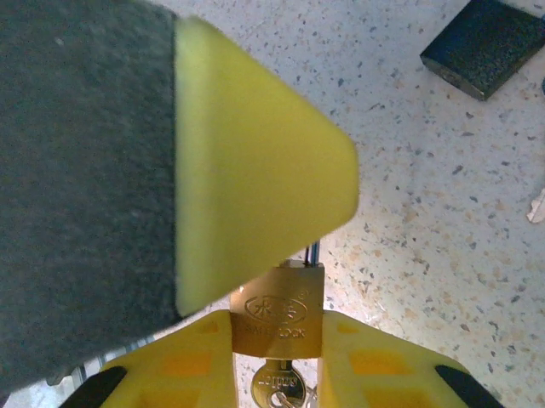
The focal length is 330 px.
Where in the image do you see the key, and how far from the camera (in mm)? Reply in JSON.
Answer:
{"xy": [277, 389], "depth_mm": 90}

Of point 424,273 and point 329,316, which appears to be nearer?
point 329,316

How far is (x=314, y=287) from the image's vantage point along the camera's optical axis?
8.8cm

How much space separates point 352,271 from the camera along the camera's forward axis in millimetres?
143

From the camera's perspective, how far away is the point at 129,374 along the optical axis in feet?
0.20

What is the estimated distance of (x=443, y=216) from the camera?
0.414 feet

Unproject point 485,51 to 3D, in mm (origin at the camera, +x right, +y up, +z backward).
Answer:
(76, 56, -117)

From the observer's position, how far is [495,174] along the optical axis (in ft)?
0.39

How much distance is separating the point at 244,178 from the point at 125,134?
0.045ft

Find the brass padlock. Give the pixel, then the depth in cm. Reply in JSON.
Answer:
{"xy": [277, 308], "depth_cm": 8.8}

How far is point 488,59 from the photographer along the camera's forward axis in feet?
0.38

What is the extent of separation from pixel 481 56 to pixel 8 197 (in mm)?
142

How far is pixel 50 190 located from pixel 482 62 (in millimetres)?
138

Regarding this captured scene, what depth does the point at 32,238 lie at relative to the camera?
0.03 m

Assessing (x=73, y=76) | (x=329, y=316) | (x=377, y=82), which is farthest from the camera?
(x=377, y=82)

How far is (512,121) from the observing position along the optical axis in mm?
119

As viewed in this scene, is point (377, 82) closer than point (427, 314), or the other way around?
point (427, 314)

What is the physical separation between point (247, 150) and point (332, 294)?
0.12 m

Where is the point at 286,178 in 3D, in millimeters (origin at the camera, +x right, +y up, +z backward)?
(2, 4, -44)
